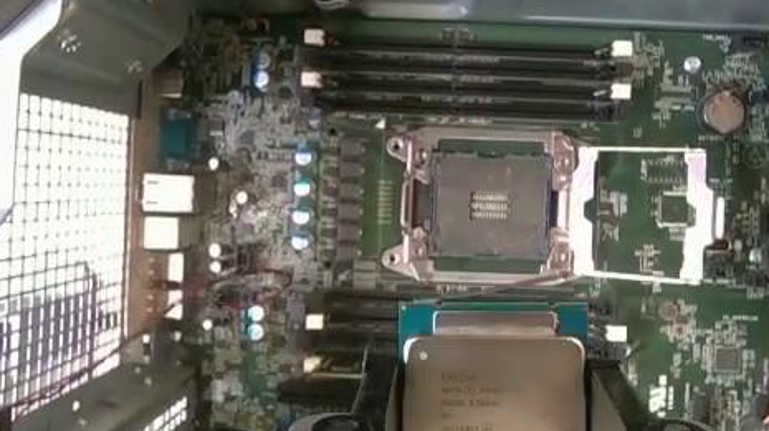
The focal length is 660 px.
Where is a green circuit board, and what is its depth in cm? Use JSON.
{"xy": [690, 342], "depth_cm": 32.5}
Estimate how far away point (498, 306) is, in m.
0.167
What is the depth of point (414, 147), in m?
0.323
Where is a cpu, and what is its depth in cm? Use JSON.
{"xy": [495, 425], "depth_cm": 15.4}
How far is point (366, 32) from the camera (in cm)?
32.5
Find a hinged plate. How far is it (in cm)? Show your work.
Pixel: (655, 212)
Opposite edges: (572, 210), (724, 218)
Span in pixels = sqrt((724 - 572)^2 + (218 - 210)^2) = 152 px
Real span: about 6.8 cm
Depth = focal length * real span / span in pixels = 660 * 6.8 / 152 = 29.5 cm
